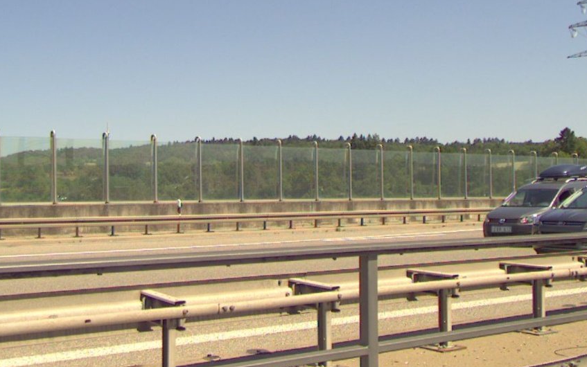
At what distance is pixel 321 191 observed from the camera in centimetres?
3086

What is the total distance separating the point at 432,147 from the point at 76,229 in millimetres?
19310

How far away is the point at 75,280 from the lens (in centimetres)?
1077

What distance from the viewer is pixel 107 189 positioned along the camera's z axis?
80.7 ft

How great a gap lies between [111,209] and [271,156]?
7.89 meters

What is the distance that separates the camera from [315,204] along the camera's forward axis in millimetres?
30618

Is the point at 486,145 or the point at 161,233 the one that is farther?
the point at 486,145

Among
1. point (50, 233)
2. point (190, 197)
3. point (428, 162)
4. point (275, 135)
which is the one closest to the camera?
point (50, 233)

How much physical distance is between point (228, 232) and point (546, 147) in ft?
80.6

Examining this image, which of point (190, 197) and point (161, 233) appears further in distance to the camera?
point (190, 197)

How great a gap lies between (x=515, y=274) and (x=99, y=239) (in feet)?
52.7

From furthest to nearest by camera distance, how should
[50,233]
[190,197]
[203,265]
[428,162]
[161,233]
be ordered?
1. [428,162]
2. [190,197]
3. [161,233]
4. [50,233]
5. [203,265]

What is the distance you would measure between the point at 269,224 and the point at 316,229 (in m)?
2.60

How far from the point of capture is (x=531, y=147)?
1609 inches

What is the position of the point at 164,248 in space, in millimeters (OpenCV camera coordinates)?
(-3311, 1614, 17282)

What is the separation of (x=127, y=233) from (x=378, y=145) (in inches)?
568

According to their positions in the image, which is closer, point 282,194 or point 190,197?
point 190,197

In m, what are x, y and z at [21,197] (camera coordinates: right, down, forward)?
(-9.36, 0.49, 22.41)

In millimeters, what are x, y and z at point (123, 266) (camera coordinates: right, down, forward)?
(-3287, 1545, 12915)

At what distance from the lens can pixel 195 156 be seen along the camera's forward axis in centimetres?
2680

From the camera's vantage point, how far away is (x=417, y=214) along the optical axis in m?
34.8

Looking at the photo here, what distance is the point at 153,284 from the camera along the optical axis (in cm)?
1025

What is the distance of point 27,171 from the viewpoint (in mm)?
53526
